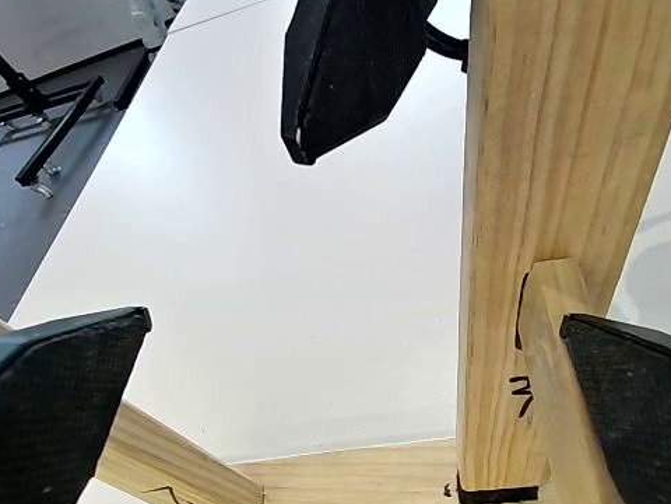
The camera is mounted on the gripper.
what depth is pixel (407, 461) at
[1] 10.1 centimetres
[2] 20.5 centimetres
[2] 20.5 centimetres
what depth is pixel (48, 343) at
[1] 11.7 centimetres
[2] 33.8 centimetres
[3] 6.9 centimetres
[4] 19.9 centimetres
[3] 6.9 centimetres
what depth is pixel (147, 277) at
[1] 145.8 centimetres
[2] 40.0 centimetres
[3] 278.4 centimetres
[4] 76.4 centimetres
[2] 40.0 centimetres
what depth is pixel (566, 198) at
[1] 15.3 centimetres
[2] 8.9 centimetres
[2] 8.9 centimetres
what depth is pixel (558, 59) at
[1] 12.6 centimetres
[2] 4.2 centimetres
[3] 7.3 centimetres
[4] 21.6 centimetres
[3] 7.3 centimetres
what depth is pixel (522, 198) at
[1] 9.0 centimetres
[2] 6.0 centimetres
[1] 9.0 centimetres
